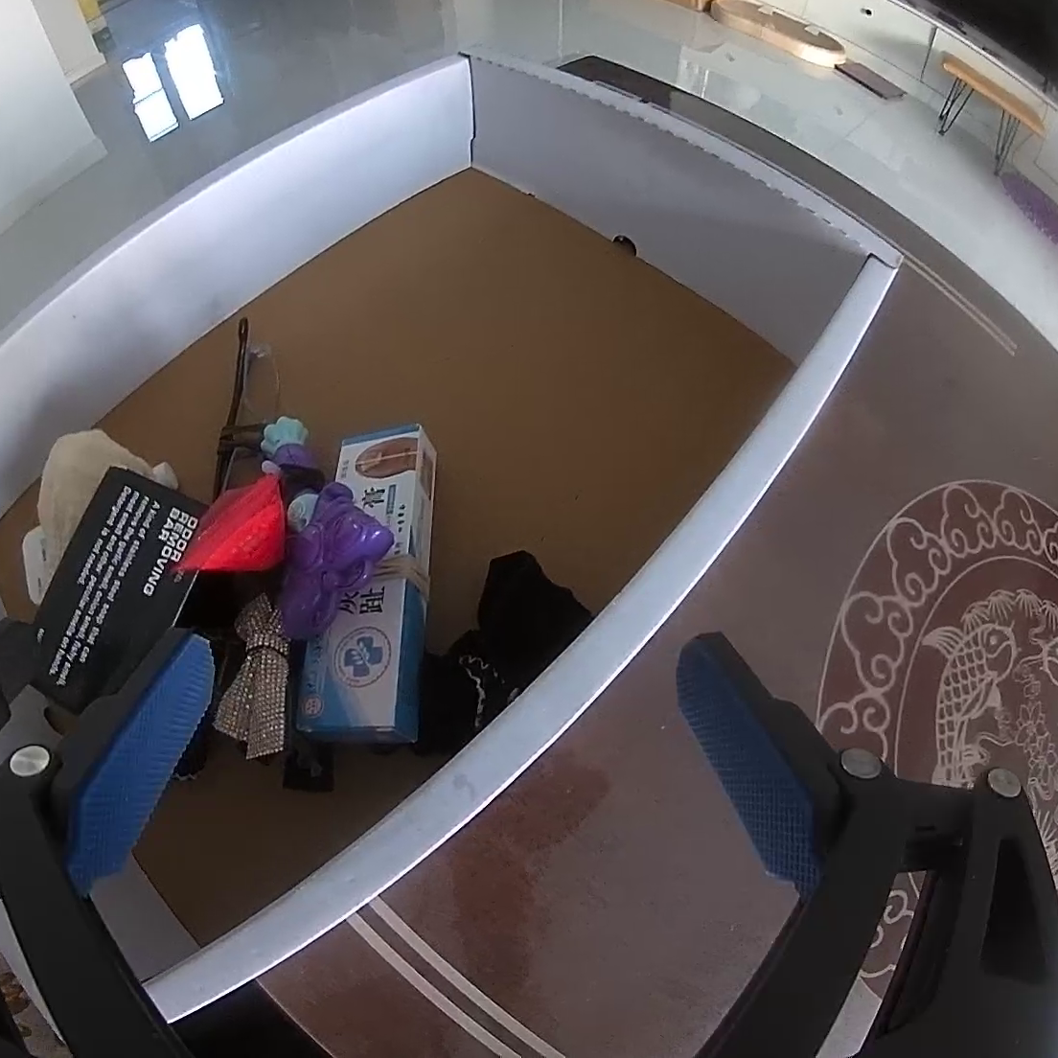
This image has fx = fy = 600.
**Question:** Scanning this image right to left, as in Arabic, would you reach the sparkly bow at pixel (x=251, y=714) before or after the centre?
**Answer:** After.

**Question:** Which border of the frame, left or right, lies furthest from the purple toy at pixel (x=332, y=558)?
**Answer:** Right.

